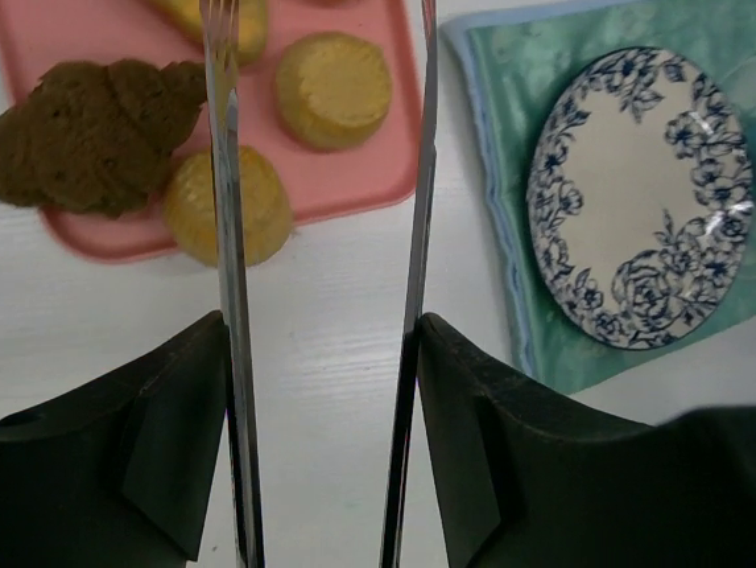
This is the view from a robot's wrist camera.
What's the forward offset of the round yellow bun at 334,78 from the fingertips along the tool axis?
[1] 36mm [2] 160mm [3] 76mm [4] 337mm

2

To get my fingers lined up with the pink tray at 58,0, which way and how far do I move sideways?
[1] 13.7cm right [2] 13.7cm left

2

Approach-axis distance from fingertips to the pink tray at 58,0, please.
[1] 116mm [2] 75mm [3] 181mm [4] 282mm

3

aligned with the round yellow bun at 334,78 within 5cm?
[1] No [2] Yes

2

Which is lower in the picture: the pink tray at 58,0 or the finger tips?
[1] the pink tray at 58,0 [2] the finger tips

2

